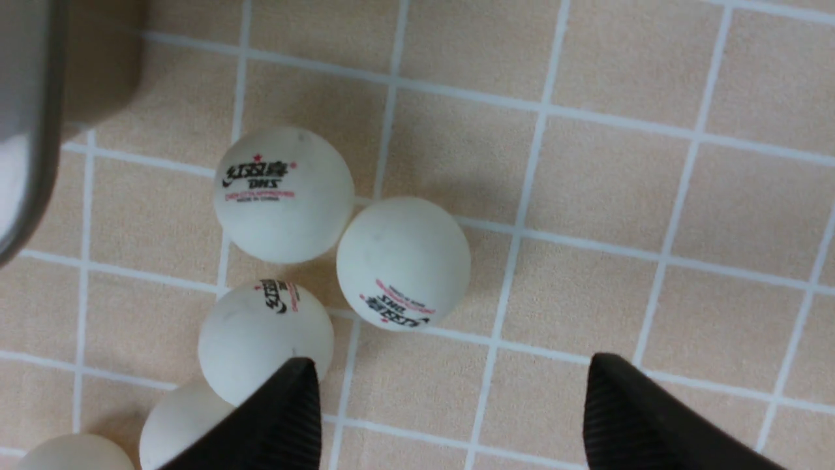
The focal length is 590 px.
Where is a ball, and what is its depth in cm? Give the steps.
Position in the image: (404, 247)
Edge pixels: (336, 264), (470, 264)
Size in the image = 470 − 336 = 134 px
True size ≈ 3.7 cm
Depth = focal length × true size / size in the image = 590 × 3.7 / 134 = 16.3 cm
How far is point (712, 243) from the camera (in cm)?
18.8
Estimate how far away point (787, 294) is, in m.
0.191
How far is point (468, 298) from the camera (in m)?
0.196
